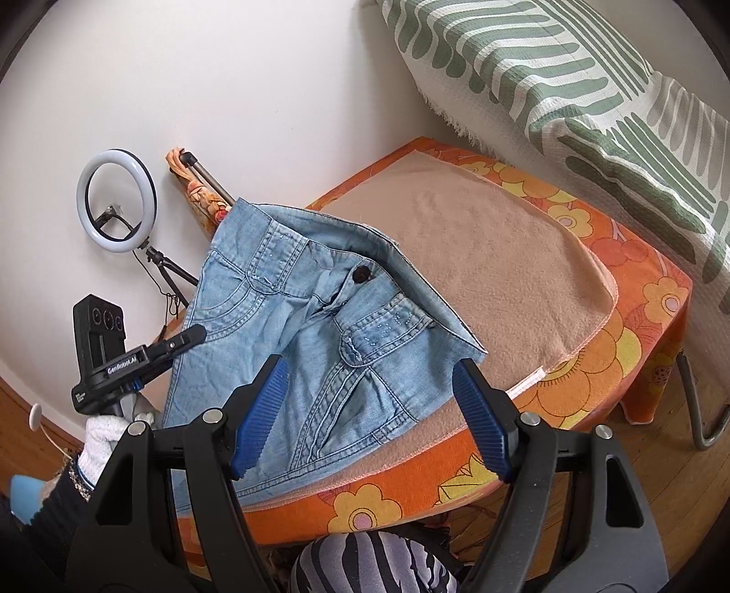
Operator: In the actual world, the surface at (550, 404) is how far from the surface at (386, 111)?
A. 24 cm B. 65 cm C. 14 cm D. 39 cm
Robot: B. 65 cm
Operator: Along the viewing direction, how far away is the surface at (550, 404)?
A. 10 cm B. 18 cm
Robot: B. 18 cm
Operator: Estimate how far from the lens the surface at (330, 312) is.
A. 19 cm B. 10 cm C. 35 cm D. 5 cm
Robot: C. 35 cm
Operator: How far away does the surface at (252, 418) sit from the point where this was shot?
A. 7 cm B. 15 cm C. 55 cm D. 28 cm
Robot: A. 7 cm
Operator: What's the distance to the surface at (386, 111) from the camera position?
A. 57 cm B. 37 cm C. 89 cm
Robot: A. 57 cm
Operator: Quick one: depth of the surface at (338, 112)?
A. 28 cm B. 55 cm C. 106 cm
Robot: B. 55 cm
